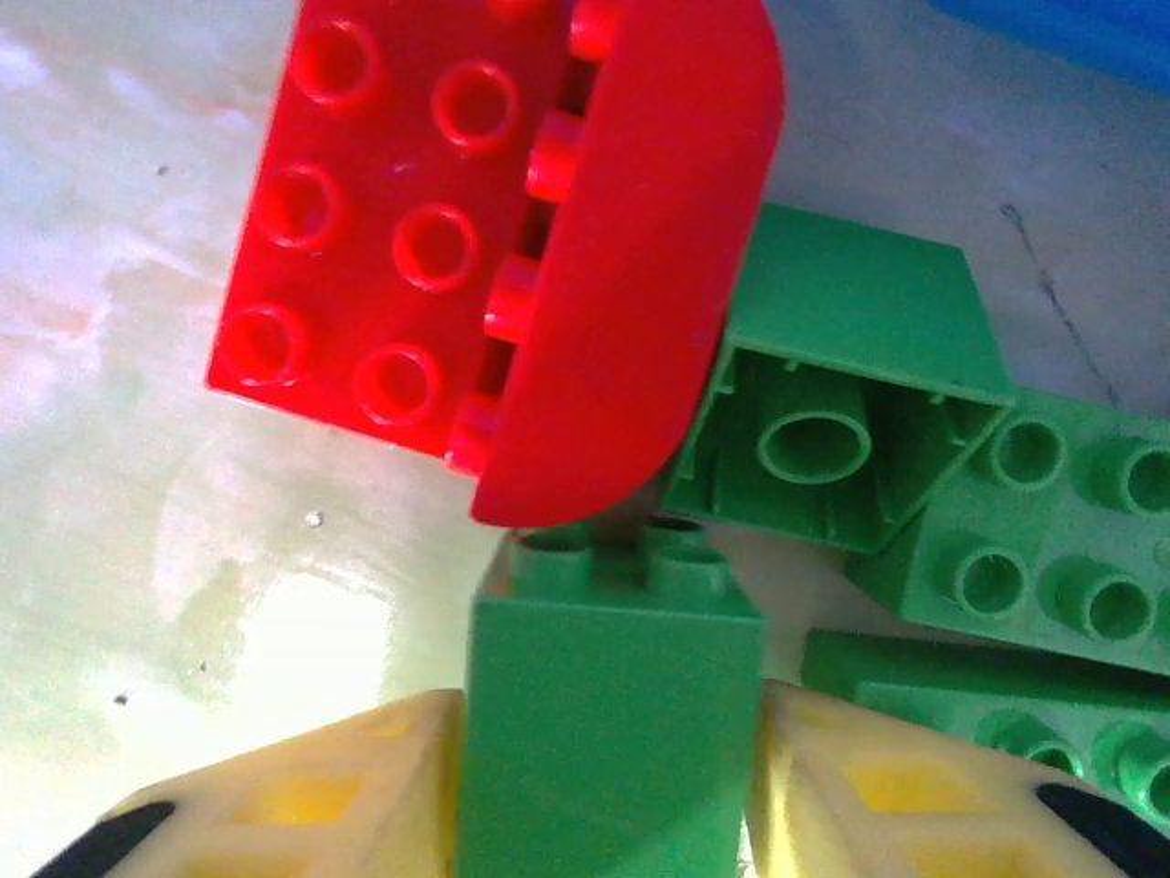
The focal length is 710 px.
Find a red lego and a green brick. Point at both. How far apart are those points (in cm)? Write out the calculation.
Red lego: at (505, 200), depth ≈ 7.9 cm
Green brick: at (615, 659), depth ≈ 7.8 cm
Difference across the image ≈ 5.2 cm
Depth difference = 7.9 - 7.8 = 0.1 cm
Straight-line distance = √(difference across the image² + depth difference²) = √(5.2² + 0.1²) = 5.2 cm
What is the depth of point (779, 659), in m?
0.109
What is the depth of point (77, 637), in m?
0.107
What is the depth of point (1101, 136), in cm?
10.1
